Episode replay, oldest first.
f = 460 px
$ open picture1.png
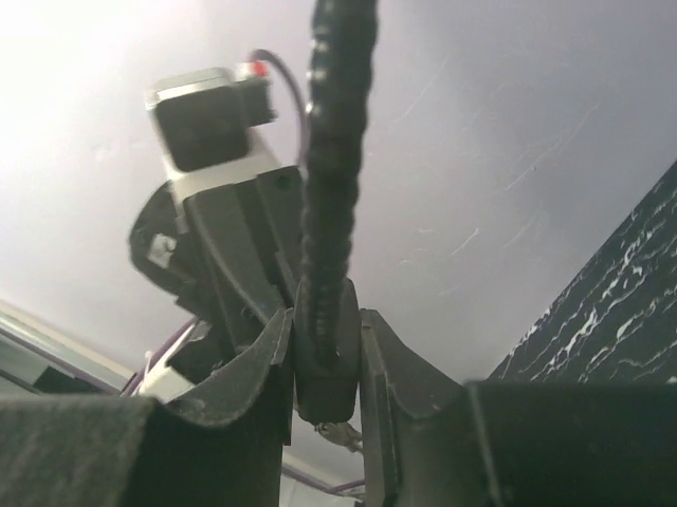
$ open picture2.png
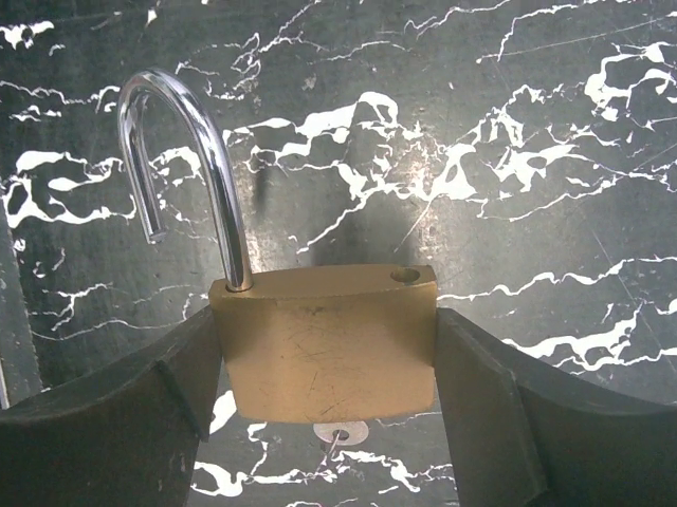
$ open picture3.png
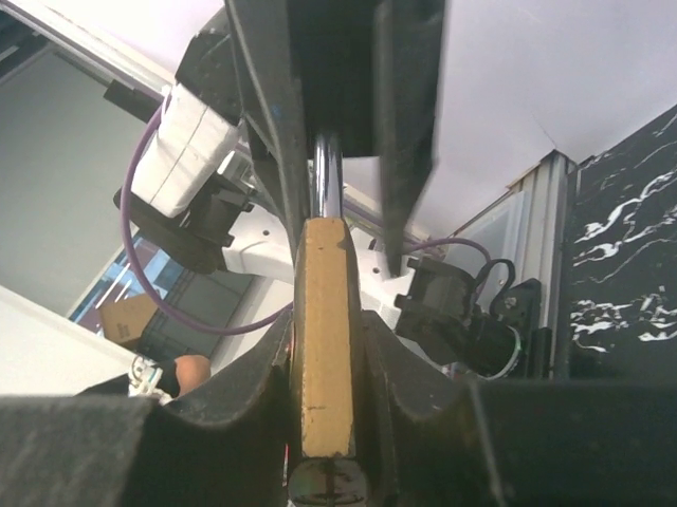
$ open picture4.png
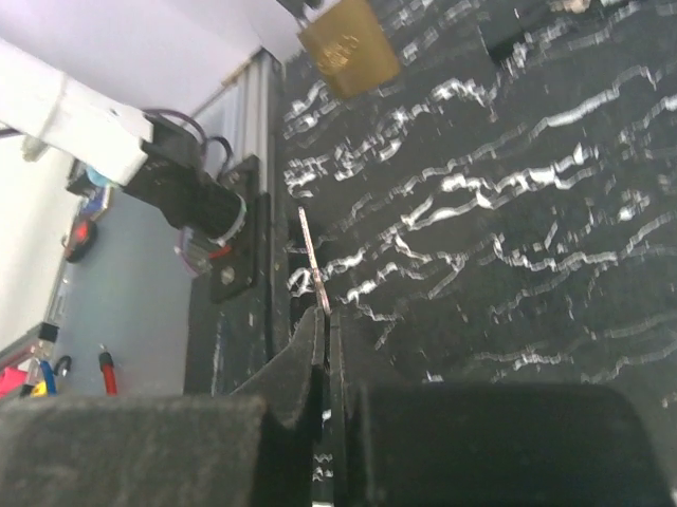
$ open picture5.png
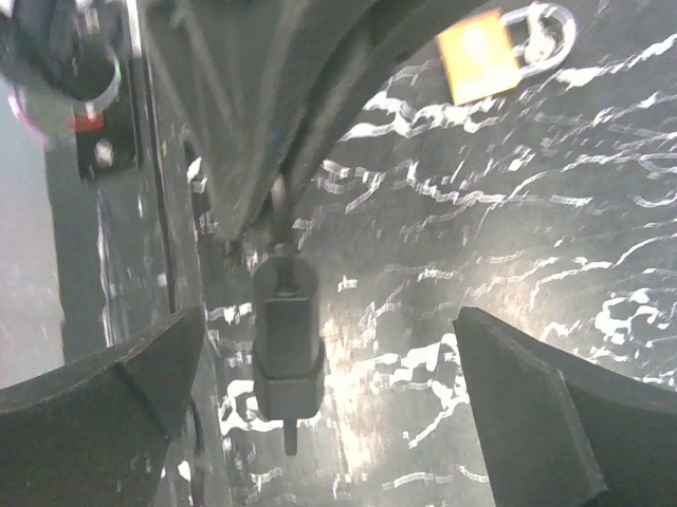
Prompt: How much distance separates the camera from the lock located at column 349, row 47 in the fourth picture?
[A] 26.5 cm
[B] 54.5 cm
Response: A

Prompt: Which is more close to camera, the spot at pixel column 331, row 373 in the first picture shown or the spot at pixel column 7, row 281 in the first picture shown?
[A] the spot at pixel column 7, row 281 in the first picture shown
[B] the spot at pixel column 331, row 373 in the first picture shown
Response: B

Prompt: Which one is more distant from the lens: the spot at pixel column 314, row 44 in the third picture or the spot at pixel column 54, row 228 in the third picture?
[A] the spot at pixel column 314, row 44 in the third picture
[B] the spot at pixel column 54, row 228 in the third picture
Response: B

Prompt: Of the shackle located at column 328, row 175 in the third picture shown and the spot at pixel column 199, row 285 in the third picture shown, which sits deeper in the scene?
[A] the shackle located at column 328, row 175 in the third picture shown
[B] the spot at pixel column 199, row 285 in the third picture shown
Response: B

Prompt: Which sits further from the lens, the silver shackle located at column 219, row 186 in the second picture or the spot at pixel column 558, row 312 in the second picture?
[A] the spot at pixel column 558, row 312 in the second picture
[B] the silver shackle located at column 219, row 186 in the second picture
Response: A

